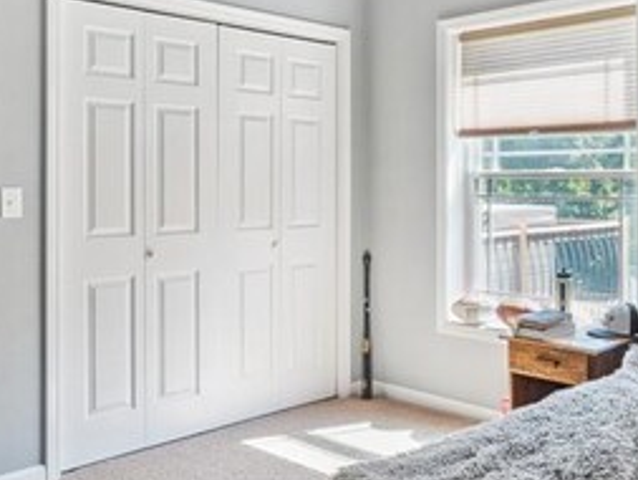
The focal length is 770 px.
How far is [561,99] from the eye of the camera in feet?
11.6

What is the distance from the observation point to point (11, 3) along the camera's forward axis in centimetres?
332

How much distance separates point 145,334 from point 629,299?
2.24 meters

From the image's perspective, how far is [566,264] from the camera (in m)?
3.62

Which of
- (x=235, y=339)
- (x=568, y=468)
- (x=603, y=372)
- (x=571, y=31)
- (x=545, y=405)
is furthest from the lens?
(x=235, y=339)

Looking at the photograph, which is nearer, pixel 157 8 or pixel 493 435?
pixel 493 435

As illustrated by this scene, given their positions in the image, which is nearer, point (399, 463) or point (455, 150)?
point (399, 463)

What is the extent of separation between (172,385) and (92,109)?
1.33m

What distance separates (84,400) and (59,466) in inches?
10.9

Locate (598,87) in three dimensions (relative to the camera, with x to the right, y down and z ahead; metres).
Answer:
(1.30, -0.71, 3.37)

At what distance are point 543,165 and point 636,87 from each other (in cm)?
66

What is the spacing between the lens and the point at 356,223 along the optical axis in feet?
14.8

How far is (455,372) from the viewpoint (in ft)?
13.4

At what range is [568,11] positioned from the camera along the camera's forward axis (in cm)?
342

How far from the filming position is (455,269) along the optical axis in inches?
162

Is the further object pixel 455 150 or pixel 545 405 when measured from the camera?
pixel 455 150

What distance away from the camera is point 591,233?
3.50 metres

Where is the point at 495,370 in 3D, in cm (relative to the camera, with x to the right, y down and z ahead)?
(92, 67, 388)

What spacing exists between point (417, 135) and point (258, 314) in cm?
129

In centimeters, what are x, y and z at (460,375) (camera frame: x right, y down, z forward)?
(77, 72, 405)

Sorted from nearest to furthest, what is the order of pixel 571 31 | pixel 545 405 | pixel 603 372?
pixel 545 405
pixel 603 372
pixel 571 31

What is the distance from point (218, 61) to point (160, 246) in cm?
95

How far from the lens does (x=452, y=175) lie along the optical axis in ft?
13.3
